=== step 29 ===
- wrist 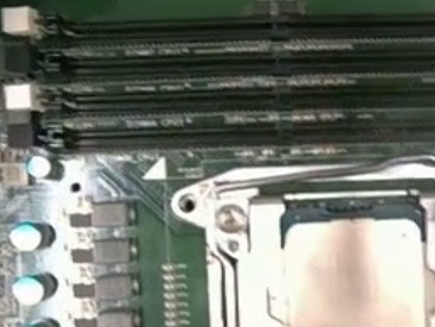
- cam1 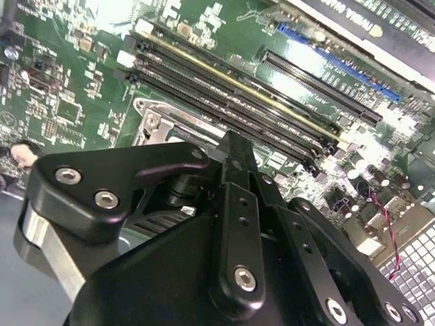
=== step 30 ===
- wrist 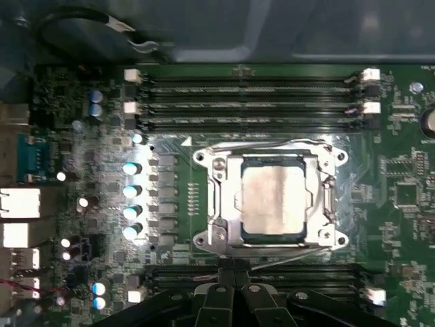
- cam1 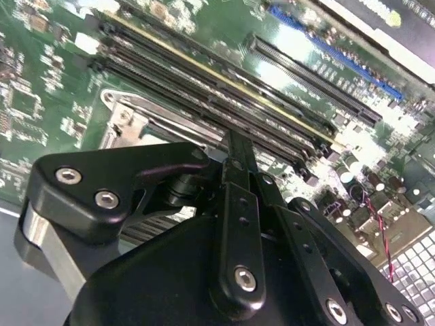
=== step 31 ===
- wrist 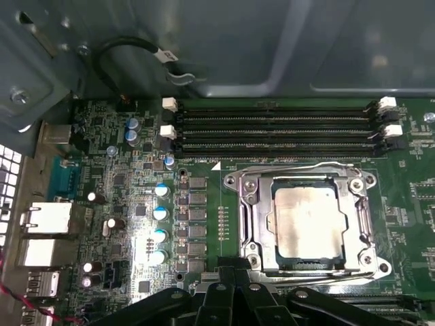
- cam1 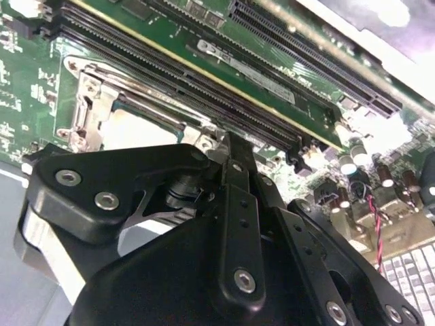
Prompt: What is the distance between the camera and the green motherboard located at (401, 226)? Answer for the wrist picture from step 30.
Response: 18.2cm

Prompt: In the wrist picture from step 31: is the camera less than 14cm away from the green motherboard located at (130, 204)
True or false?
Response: false

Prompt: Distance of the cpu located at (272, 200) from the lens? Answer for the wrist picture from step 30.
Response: 17.4cm

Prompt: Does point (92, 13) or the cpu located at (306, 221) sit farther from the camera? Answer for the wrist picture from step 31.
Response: the cpu located at (306, 221)

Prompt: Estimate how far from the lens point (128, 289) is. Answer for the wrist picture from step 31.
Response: 16.5cm

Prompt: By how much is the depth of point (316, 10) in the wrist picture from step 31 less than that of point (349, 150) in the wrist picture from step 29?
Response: 6.9cm

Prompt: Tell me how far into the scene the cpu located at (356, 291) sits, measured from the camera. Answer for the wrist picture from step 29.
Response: 18.8cm

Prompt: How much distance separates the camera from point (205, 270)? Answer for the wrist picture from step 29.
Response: 19.8cm

